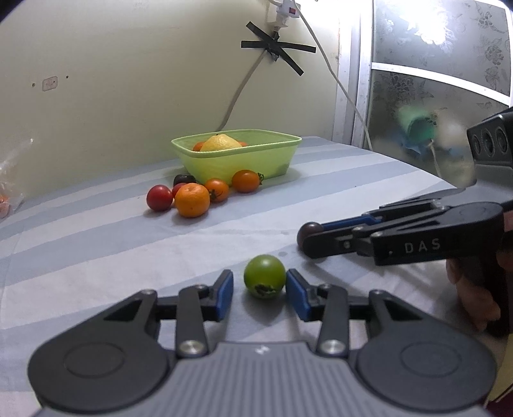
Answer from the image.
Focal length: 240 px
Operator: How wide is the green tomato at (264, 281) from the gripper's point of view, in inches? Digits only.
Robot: 1.1
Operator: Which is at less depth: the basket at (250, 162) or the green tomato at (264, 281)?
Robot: green tomato
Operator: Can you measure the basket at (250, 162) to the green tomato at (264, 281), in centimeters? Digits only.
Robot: 20.3
